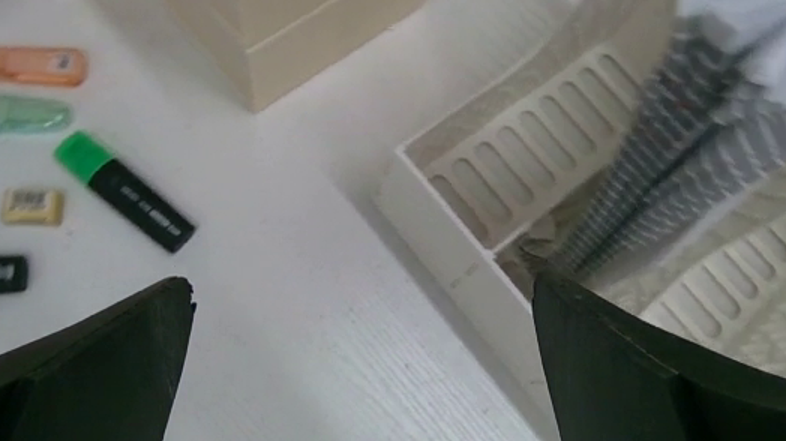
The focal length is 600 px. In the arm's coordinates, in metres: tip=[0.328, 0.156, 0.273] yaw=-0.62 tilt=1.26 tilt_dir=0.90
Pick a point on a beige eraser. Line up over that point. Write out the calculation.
Beige eraser: at (27, 206)
Going straight down, the gripper lands at: (312, 387)
Error right in the image ≈ -0.185 m
Error up in the image ≈ 0.108 m
Image right, in the arm's axes = (cos(yaw), sin(yaw)) = (cos(-0.62), sin(-0.62)) = (0.814, -0.581)
Image up, in the arm's axes = (-sin(yaw), cos(yaw)) = (0.581, 0.814)
Move = error right * image right + error up * image up = -0.185 * (0.814, -0.581) + 0.108 * (0.581, 0.814) = (-0.088, 0.195) m
Target = tip + move = (0.328, 0.156) + (-0.088, 0.195) = (0.240, 0.351) m
Distance to move = sqrt((-0.088)^2 + 0.195^2) = 0.214 m
Lined up before the move (within 0.02 m)? 0.214 >= 0.02, so no
